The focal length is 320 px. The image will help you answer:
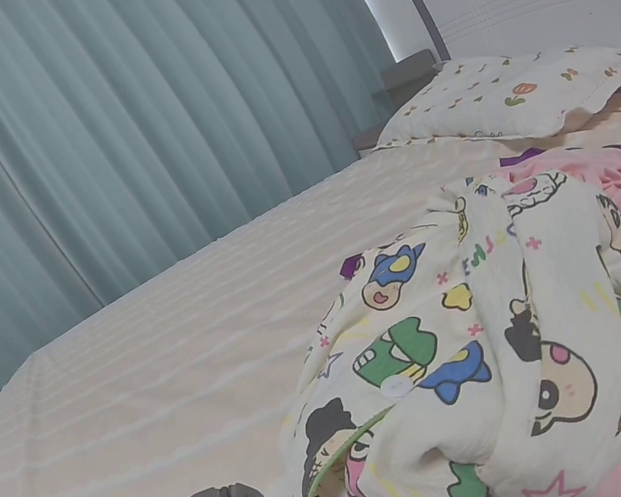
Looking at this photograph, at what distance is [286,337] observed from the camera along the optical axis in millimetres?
335

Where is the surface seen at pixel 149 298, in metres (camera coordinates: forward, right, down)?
(0.769, -0.421, 0.121)

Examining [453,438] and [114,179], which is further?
[114,179]

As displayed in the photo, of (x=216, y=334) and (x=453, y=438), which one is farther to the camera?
(x=216, y=334)

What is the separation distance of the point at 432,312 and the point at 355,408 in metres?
0.072

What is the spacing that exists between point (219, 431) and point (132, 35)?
1.466m

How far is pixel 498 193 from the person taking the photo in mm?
191

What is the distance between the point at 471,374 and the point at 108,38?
1554mm

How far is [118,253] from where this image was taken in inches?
48.05

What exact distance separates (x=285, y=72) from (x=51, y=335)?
5.330 feet

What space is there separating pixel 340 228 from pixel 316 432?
446mm

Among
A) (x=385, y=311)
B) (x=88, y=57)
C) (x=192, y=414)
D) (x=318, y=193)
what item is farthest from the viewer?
(x=88, y=57)

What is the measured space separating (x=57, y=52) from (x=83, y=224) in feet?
2.492

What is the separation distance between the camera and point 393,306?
207 mm

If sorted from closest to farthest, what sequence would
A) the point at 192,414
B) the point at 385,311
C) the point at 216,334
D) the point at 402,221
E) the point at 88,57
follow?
the point at 385,311
the point at 192,414
the point at 216,334
the point at 402,221
the point at 88,57

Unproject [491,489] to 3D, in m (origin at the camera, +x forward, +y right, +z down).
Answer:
(0.104, 0.081, 0.090)

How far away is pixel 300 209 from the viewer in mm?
850

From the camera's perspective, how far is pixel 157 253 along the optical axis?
4.159ft

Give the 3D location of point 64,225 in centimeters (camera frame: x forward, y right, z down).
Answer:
(113.0, -103.5, -15.1)

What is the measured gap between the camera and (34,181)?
3.467 feet

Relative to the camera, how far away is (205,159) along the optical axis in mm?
1274

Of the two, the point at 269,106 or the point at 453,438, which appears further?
the point at 269,106

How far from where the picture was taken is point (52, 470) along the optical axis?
0.242 m
